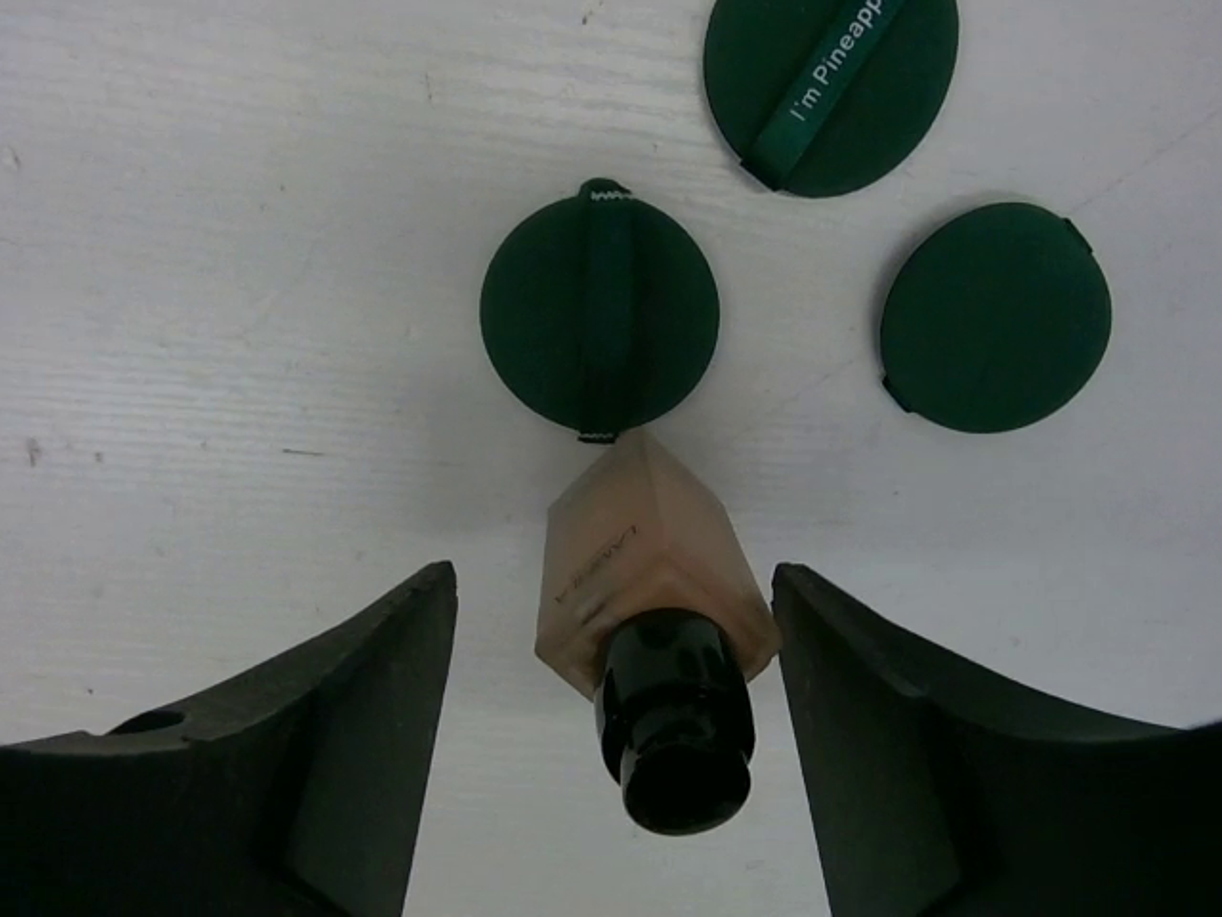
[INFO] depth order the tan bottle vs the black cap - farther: tan bottle
